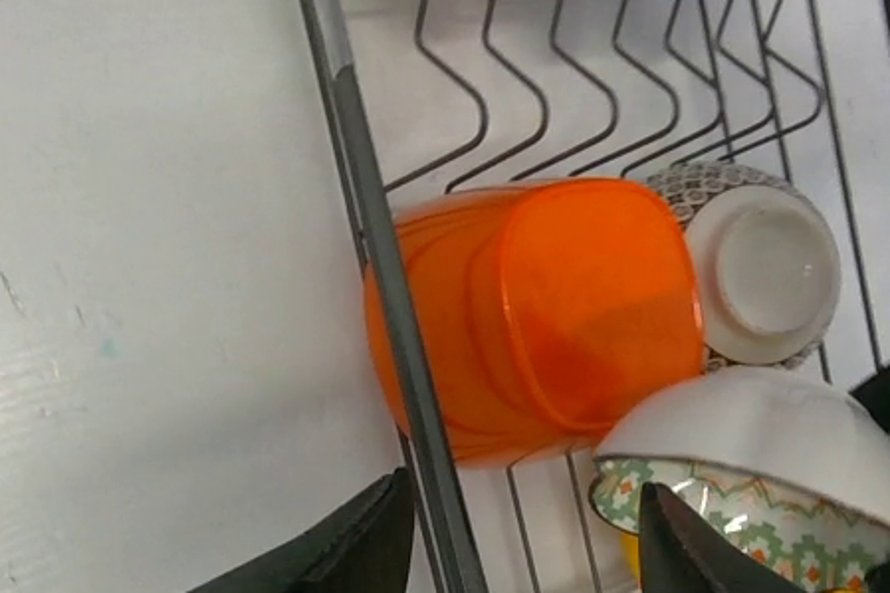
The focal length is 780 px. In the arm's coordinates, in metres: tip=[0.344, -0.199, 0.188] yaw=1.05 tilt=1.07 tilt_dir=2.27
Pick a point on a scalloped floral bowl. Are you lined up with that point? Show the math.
Scalloped floral bowl: pixel (817, 542)
Going straight down, the gripper lands at: (294, 480)
Offset right in the image: about 0.078 m
Offset up in the image: about -0.012 m
Image right, in the arm's axes = (cos(yaw), sin(yaw)) = (cos(1.05), sin(1.05)) = (0.498, 0.867)
Image up, in the arm's axes = (-sin(yaw), cos(yaw)) = (-0.867, 0.498)
Move = offset right * image right + offset up * image up = 0.078 * (0.498, 0.867) + (-0.012) * (-0.867, 0.498) = (0.049, 0.062) m
Goal = tip + move = (0.344, -0.199) + (0.049, 0.062) = (0.393, -0.137) m
Distance to move = sqrt(0.049^2 + 0.062^2) = 0.079 m
Lined up (within 0.02 m)? 0.079 >= 0.02, so no
